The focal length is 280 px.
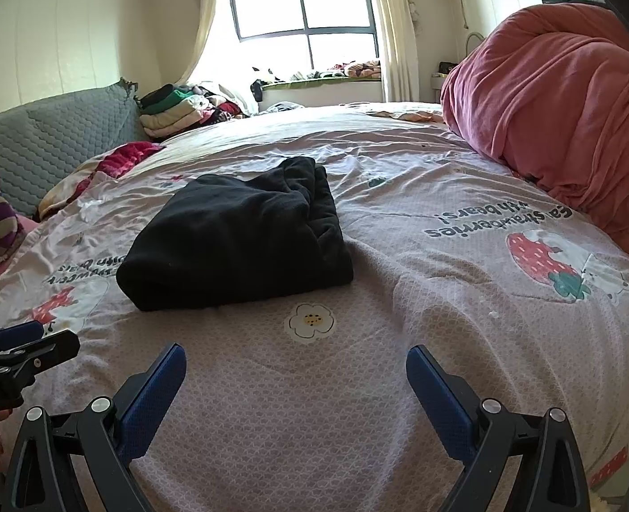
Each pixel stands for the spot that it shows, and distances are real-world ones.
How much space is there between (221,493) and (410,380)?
0.109 metres

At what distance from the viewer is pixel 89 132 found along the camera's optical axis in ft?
3.408

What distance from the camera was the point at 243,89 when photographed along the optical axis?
226.3 centimetres

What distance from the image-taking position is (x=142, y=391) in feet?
0.223

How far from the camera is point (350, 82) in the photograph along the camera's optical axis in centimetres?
251.5

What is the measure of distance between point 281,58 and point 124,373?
367.7 centimetres

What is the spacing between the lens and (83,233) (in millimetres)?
419

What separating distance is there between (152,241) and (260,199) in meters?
0.102

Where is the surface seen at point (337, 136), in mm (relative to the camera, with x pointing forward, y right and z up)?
(664, 63, 311)

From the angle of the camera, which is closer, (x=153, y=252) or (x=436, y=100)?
(x=153, y=252)

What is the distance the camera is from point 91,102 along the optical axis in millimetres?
1048

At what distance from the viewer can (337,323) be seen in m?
0.179

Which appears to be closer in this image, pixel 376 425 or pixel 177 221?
pixel 376 425

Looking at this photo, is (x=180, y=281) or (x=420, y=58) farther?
(x=420, y=58)

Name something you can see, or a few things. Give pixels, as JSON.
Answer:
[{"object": "bunched pink-red quilt", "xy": [566, 112]}]

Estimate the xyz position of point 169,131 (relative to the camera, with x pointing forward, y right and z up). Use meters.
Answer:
(1.677, -1.051, 0.942)

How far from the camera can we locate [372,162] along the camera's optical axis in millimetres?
473

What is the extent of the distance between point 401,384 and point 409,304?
46 millimetres
